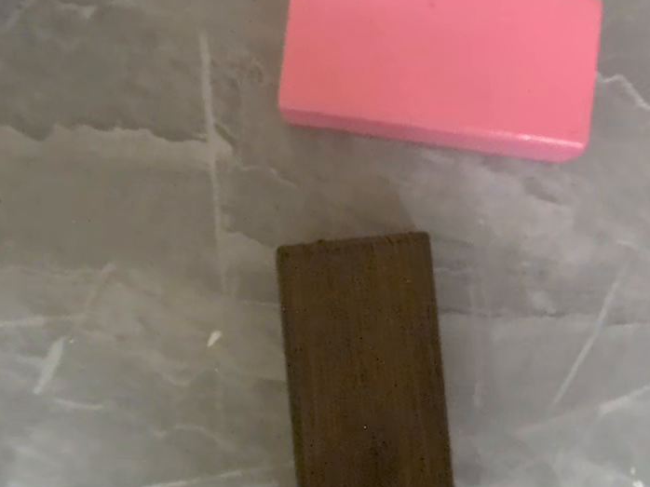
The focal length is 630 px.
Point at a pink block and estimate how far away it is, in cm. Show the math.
Pixel: (422, 56)
Edge pixels: (286, 35), (595, 81)
Size in pixels = √((595 − 286)² + (81 − 35)²) = 312 px
Physical size ≈ 5.9 cm
Distance from the camera = focal length × physical size ÷ size in pixels = 630 × 5.9 ÷ 312 = 11.9 cm
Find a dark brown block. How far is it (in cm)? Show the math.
Pixel: (360, 301)
Edge pixels: (291, 414), (444, 400)
Size in pixels = √((444 − 291)² + (414 − 400)²) = 154 px
Physical size ≈ 2.9 cm
Distance from the camera = focal length × physical size ÷ size in pixels = 630 × 2.9 ÷ 154 = 11.9 cm
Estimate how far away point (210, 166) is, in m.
0.129
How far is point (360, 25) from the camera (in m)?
0.118
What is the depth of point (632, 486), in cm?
13.3
